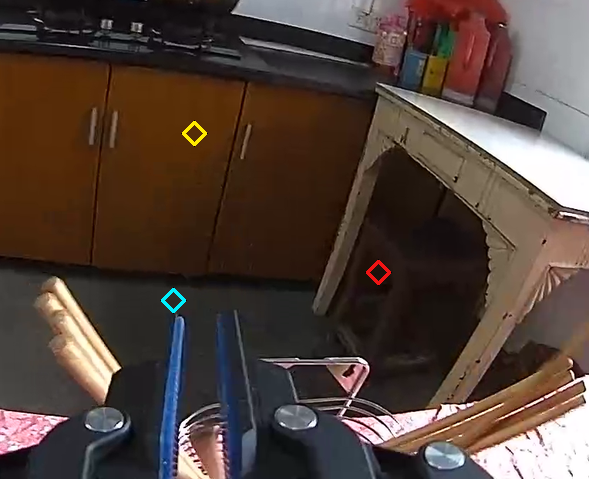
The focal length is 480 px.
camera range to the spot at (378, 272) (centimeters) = 138
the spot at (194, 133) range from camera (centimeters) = 128
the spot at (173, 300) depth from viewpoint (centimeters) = 147
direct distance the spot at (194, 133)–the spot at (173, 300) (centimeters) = 54
